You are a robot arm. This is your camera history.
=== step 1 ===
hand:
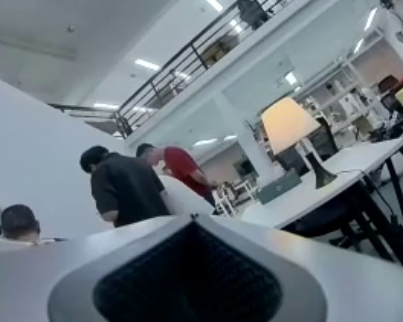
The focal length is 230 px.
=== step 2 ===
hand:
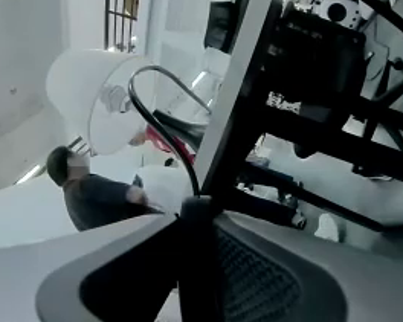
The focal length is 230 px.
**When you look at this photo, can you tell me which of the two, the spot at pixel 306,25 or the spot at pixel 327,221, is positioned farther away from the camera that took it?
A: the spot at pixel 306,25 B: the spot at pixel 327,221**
B

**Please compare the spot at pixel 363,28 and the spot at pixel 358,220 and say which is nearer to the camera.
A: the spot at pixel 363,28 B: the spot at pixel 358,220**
B

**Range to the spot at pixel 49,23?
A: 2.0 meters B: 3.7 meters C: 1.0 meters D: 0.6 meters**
B

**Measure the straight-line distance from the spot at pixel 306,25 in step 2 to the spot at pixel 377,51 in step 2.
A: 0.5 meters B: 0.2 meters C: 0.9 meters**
C

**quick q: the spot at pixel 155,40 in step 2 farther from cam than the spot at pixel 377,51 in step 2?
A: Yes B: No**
A

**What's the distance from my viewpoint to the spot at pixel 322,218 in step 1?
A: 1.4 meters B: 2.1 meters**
A

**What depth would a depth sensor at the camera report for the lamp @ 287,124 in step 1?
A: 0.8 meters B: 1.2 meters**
A

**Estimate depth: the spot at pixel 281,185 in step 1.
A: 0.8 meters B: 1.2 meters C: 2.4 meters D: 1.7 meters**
B

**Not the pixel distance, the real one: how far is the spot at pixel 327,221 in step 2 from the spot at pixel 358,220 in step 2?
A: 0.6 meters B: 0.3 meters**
A

